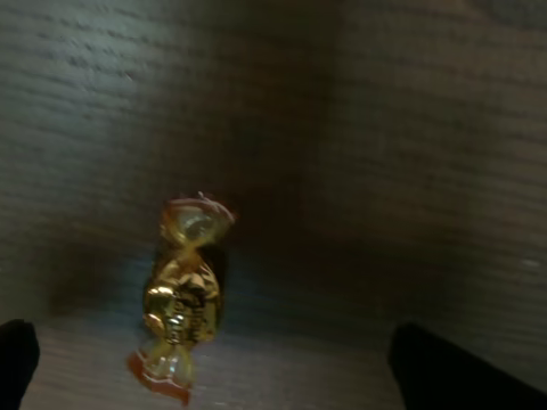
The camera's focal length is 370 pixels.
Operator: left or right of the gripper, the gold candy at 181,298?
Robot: left
